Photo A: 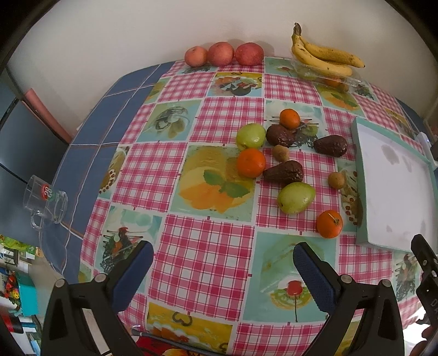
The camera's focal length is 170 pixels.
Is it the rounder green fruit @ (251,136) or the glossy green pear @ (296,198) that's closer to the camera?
the glossy green pear
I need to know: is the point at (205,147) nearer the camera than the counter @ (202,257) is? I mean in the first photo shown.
no
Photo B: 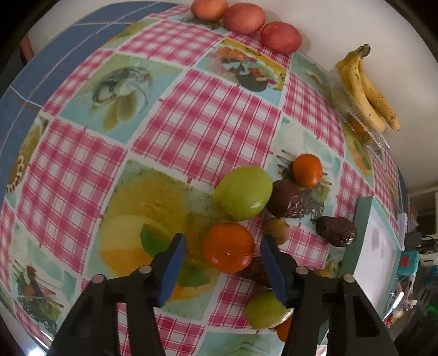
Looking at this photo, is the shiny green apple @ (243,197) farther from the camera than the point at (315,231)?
no
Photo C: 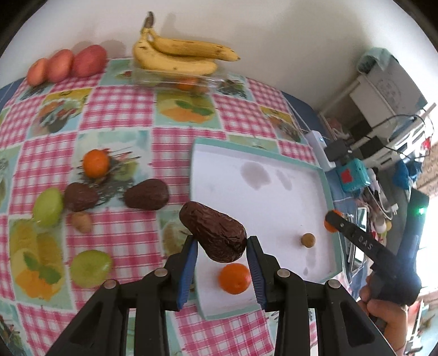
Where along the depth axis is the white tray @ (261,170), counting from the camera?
294 millimeters
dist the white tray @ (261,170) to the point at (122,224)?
230 millimeters
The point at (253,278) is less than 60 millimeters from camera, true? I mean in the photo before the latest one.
no
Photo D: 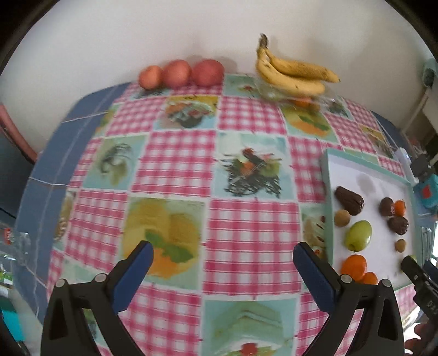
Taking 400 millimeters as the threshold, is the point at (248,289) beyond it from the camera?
no
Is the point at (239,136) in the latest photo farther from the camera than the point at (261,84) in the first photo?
no
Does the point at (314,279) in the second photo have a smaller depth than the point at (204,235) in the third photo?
yes
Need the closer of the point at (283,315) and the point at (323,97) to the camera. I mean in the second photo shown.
the point at (283,315)
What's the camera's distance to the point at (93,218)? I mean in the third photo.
162 millimeters
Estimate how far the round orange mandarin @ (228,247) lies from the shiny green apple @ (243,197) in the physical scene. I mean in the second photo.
36 millimeters
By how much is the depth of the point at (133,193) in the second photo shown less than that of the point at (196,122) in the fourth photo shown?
158 millimeters
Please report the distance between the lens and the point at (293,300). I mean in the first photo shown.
159 millimeters
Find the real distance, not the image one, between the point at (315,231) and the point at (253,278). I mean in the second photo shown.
96 millimeters
